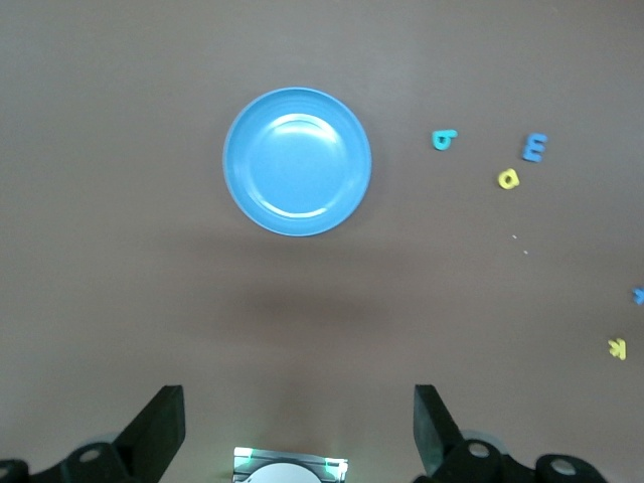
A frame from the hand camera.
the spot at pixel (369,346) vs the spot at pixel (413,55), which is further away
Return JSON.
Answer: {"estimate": "spot at pixel (369,346)"}
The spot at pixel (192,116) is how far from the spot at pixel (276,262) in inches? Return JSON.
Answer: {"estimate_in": 9.3}
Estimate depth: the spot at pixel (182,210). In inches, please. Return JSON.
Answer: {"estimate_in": 22.2}
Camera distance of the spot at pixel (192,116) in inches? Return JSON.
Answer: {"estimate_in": 21.0}
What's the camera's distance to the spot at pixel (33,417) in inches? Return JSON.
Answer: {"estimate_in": 25.4}
